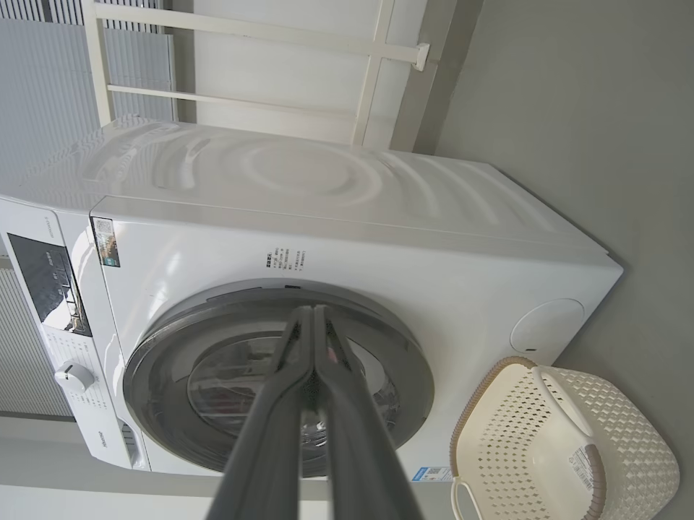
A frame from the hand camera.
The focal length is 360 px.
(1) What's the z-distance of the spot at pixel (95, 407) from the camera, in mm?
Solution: roughly 533 millimetres
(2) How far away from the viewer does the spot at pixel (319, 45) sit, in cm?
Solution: roughly 115.9 centimetres
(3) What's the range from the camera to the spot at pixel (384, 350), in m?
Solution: roughly 0.490 metres
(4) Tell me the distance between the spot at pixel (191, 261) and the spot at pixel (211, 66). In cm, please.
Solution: roughly 104.6 centimetres
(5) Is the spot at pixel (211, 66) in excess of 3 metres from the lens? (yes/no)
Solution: no
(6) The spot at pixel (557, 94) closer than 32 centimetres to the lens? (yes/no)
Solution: no
